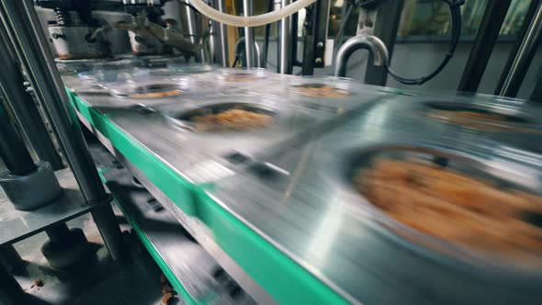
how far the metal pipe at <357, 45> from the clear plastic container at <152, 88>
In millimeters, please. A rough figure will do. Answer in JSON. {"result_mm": 379}
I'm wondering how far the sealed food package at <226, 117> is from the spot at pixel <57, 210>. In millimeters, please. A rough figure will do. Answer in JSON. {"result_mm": 265}
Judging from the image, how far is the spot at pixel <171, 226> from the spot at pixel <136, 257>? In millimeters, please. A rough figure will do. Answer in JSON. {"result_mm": 170}
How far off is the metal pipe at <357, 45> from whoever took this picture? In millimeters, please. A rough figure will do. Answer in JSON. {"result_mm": 550}
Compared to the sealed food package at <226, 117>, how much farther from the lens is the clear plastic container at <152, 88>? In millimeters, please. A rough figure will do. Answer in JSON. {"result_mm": 132}
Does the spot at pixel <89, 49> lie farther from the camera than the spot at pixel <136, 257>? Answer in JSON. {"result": true}
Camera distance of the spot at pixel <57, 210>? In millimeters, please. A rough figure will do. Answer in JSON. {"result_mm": 389}
